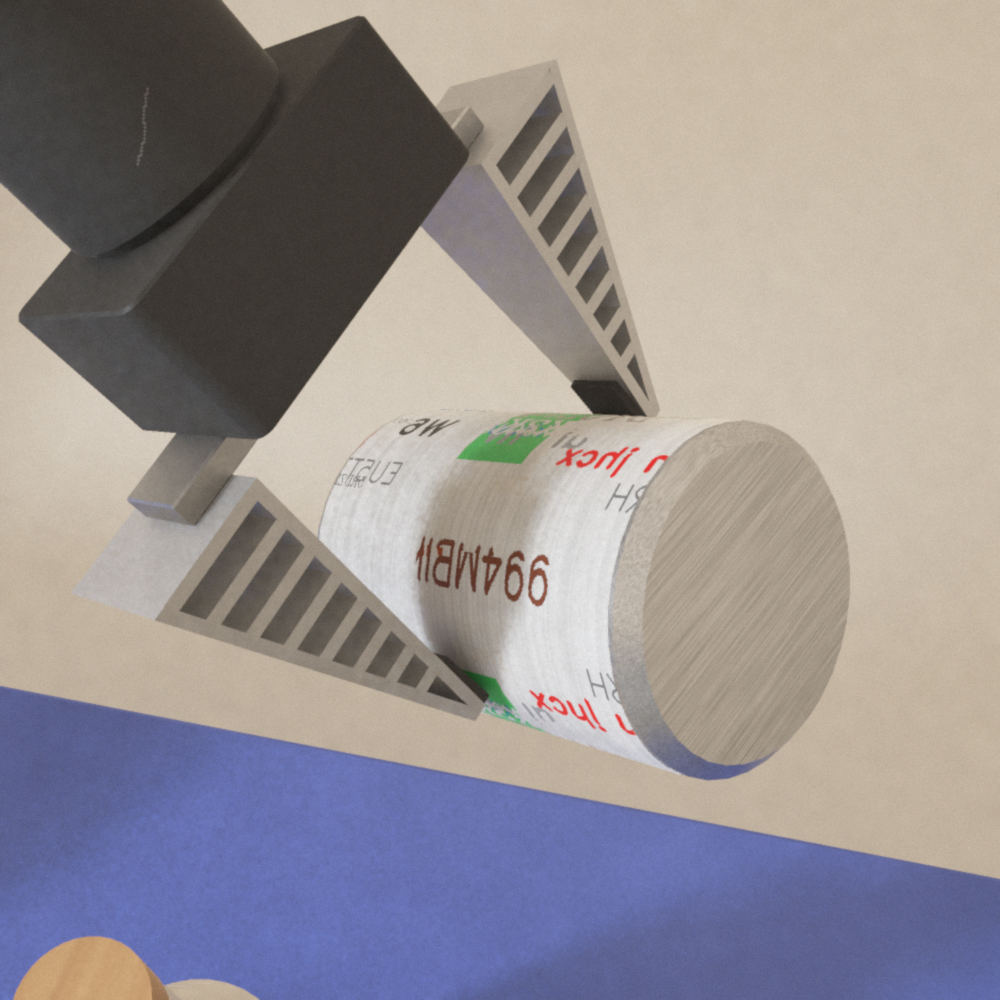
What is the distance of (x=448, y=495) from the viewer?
291 millimetres

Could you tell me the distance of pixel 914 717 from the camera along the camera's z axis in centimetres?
152.1

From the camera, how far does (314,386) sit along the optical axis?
183.7 centimetres

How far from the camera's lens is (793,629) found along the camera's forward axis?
10.90 inches

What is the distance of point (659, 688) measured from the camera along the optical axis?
0.251 metres

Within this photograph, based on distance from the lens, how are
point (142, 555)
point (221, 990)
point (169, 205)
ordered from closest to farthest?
point (169, 205) → point (142, 555) → point (221, 990)

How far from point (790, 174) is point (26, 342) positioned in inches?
46.22

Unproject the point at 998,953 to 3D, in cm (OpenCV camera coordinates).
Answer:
(18.9, 17.2, 50.1)

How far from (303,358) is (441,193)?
4.3 cm

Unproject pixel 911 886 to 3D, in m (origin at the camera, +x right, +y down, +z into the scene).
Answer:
(0.161, 0.151, 0.517)

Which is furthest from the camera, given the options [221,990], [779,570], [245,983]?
[245,983]

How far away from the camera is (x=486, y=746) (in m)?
1.522

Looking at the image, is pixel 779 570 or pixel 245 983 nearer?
pixel 779 570

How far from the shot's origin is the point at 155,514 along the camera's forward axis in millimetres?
243

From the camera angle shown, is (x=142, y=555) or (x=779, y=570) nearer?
(x=142, y=555)

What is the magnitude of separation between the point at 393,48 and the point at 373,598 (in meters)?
2.153

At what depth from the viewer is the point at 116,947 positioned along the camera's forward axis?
285 mm

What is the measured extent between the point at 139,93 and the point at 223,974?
1.286ft

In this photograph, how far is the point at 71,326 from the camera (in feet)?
0.750

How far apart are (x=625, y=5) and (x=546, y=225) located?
2.174m

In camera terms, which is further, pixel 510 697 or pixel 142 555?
pixel 510 697

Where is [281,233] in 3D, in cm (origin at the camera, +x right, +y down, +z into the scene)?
(-3.7, -4.5, 22.5)

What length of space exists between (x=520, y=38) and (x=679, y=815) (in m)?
1.397
